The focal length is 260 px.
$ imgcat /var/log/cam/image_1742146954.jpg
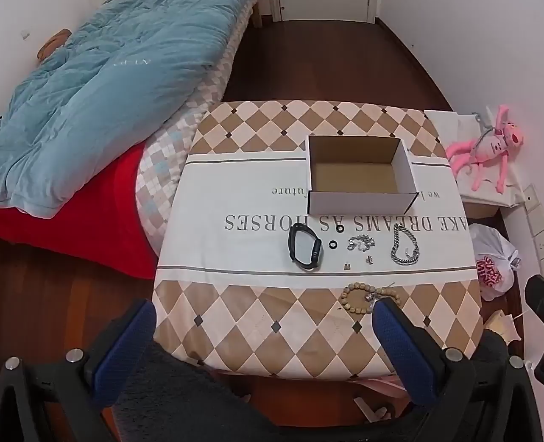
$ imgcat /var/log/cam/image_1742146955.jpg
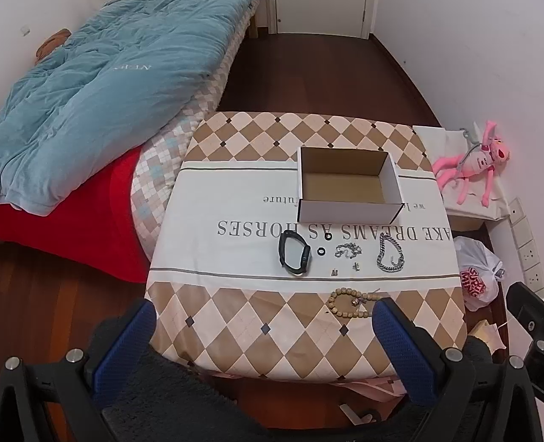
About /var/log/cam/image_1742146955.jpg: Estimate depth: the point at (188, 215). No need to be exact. That's 474 mm.
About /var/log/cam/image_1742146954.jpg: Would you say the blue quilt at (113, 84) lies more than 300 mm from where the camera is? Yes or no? Yes.
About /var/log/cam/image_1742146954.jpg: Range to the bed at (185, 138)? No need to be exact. Looks like 549 mm.
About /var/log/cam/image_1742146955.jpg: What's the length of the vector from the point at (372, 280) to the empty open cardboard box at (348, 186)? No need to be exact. Close to 191 mm.
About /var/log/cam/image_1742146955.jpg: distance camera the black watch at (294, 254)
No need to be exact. Roughly 430 mm.
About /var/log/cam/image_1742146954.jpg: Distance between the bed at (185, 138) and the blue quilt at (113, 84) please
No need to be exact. I get 217 mm.
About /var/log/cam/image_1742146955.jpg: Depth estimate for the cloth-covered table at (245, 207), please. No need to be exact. 479 mm from the camera.
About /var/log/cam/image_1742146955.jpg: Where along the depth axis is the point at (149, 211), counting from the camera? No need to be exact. It's roughly 478 mm from the lens.
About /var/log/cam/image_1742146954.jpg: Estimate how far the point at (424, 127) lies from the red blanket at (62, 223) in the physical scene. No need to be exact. 945 mm
